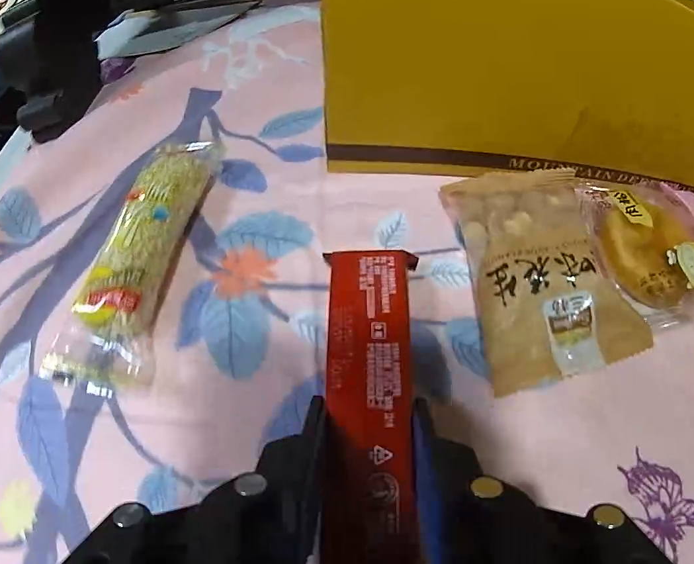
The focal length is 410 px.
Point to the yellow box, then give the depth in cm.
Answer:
[532, 78], 13.8 cm

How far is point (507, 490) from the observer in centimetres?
7.1

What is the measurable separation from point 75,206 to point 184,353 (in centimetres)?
12.4

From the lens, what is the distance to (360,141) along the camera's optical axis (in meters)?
0.18

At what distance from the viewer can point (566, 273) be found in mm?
130

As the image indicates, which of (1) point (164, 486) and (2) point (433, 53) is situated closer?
(1) point (164, 486)

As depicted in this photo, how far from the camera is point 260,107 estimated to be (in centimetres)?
23.9

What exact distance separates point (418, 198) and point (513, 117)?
0.195 feet

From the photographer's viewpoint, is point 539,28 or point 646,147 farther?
point 646,147

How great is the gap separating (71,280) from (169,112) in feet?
0.44

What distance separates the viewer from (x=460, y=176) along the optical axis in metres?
0.19

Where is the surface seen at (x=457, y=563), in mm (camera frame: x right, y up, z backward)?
(21, -53, -62)

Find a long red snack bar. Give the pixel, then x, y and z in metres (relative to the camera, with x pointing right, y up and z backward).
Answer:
(371, 390), at (0.007, -0.031, -0.115)

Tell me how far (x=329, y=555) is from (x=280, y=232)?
13.0 centimetres

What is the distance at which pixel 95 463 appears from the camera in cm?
11.5

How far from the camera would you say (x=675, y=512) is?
9.7 centimetres

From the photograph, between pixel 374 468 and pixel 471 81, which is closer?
pixel 374 468

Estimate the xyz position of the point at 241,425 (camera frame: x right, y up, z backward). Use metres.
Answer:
(-0.036, -0.047, -0.126)

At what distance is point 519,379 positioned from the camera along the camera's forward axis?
12.7 cm

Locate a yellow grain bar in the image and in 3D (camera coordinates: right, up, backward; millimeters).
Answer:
[135,271], at (-80, 5, -139)
